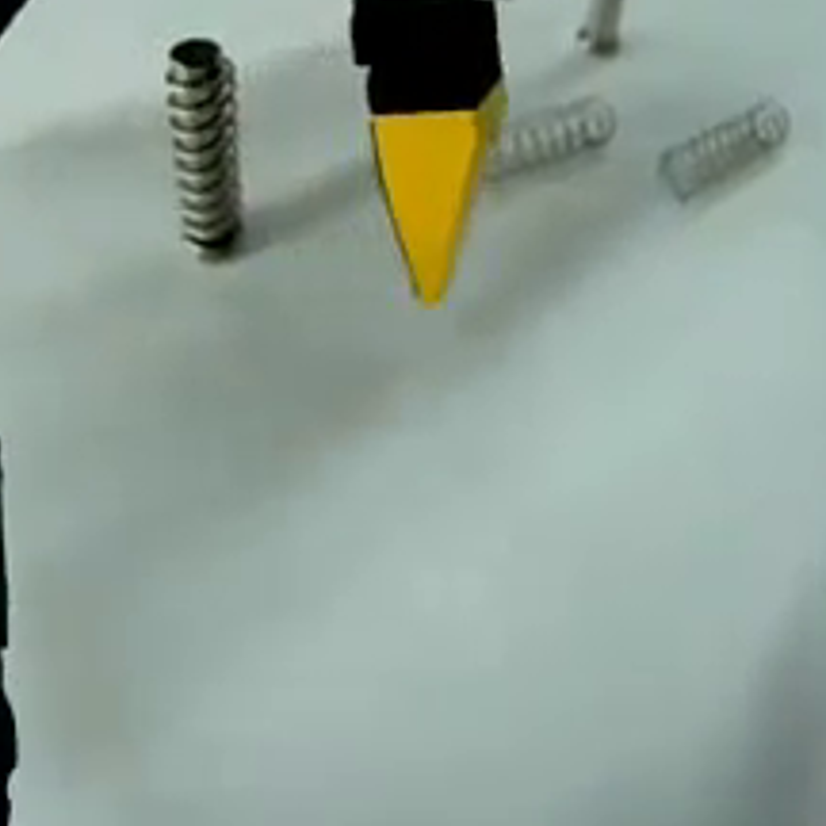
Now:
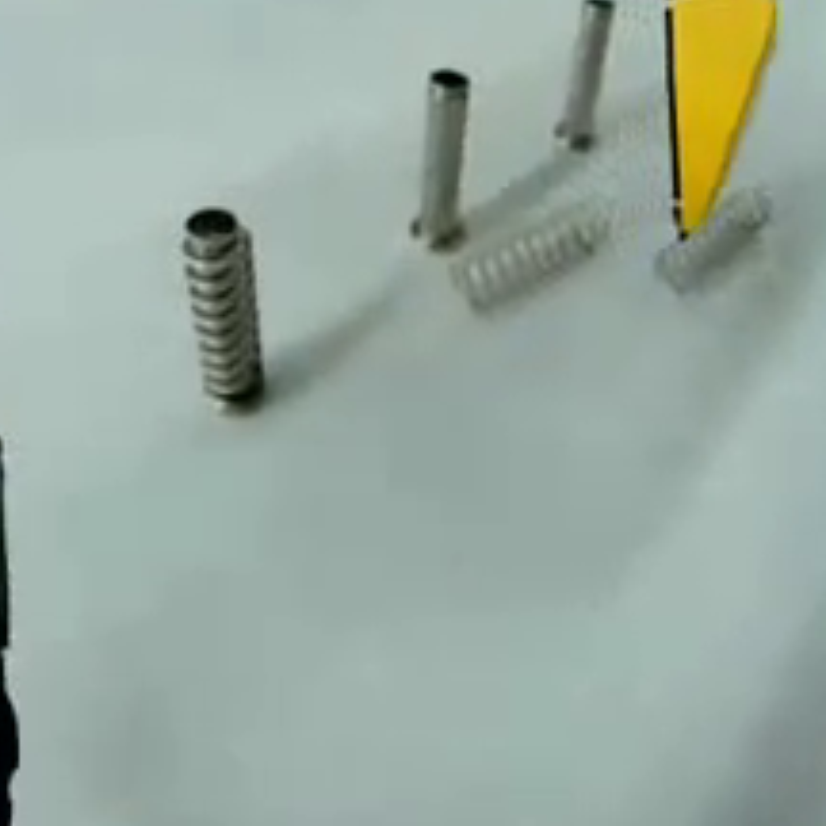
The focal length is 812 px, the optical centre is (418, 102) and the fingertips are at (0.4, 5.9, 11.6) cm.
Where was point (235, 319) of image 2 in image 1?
[215, 154]
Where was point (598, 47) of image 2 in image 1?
out of view
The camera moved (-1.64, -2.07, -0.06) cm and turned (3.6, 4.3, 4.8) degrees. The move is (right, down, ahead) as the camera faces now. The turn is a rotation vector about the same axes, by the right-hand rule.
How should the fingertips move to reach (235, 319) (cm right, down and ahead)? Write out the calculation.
In image 1: (215, 154)
Lens distortion: too large to triangulate
Depth: about 17.5 cm
Right of the camera: about -4.1 cm
Down from the camera: about 4.9 cm
From the fingertips = (right, down, depth) - fingertips = (-4.1, 4.9, 17.5) - (0.4, 5.9, 11.6) = (-4.5, -1.0, 5.9) cm
Between the fingers? no
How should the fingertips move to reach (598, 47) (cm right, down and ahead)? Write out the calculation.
In image 1: out of view, so can't triangulate
Depth: about 27.9 cm
Right of the camera = (x - centre x) * depth / focal length = (598 - 418) * 27.9 / 812 = 6.2 cm
Down from the camera = (y - centre y) * depth / focal length = (47 - 102) * 27.9 / 812 = -1.9 cm
From the fingertips = (right, down, depth) - fingertips = (6.2, -1.9, 27.9) - (0.4, 5.9, 11.6) = (5.8, -7.8, 16.3) cm
Between the fingers? no
